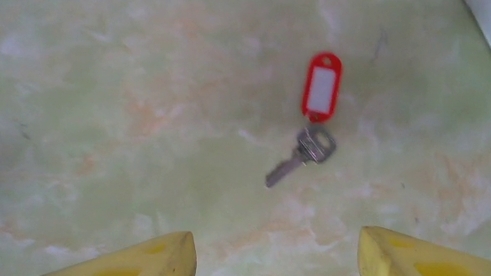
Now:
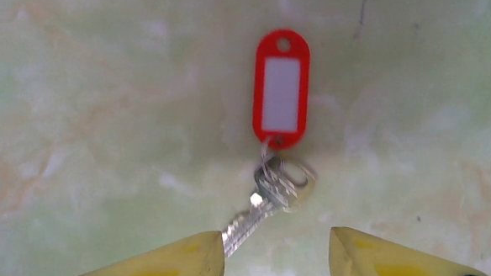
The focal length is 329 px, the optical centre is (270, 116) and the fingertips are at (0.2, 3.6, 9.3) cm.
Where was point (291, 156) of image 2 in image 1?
[322, 129]
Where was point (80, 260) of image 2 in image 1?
[178, 174]
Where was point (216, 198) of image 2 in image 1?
[270, 148]
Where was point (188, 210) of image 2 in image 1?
[252, 153]
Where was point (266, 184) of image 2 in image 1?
[304, 143]
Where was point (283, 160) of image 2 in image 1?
[317, 131]
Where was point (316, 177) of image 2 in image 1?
[337, 145]
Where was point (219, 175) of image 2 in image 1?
[275, 134]
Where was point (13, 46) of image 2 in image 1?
[169, 40]
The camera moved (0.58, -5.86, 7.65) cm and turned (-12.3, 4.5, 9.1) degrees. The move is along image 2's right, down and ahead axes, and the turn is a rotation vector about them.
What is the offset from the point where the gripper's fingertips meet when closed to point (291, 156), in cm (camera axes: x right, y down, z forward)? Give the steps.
In image 1: (322, 129)
Lens distortion: small
Without the rotation = (322, 129) rotated by (12.3, -4.5, -9.1) degrees = (292, 52)
Parallax in y = 52 - 156 = -104 px
Pixels from centre = 52 - 116 = -64 px
Depth = (focal length · move down - pixels from centre · move ahead) / parallax = (329 · (-5.86) - (-64) · 7.65) / (-104) = (-1927.94 - (-489.6)) / (-104) = -1438.34 / (-104) = 13.8 cm
Right of the camera = (x - centre x) · depth / focal length = (291 - 270) · 13.8 / 329 = 0.9 cm
Down from the camera = (y - centre y) · depth / focal length = (156 - 116) · 13.8 / 329 = 1.7 cm
From the fingertips = (right, down, depth) - fingertips = (0.9, 1.7, 13.8) - (0.2, 3.6, 9.3) = (0.7, -1.9, 4.5) cm
If I closed now, would that point be between the fingertips? no
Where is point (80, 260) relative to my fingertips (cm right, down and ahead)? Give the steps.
In image 1: (178, 174)
Lens distortion: small
Without the rotation = (178, 174) rotated by (12.3, -4.5, -9.1) degrees = (156, 119)
Parallax in y = 119 - 260 = -141 px
Pixels from centre = 119 - 116 = 3 px
Depth = (focal length · move down - pixels from centre · move ahead) / parallax = (329 · (-5.86) - 3 · 7.65) / (-141) = (-1927.94 - 22.95) / (-141) = -1950.89 / (-141) = 13.8 cm
Right of the camera = (x - centre x) · depth / focal length = (80 - 270) · 13.8 / 329 = -8.0 cm
Down from the camera = (y - centre y) · depth / focal length = (260 - 116) · 13.8 / 329 = 6.0 cm
From the fingertips = (right, down, depth) - fingertips = (-8.0, 6.0, 13.8) - (0.2, 3.6, 9.3) = (-8.2, 2.4, 4.5) cm
If I closed now, would that point be between the fingertips? no
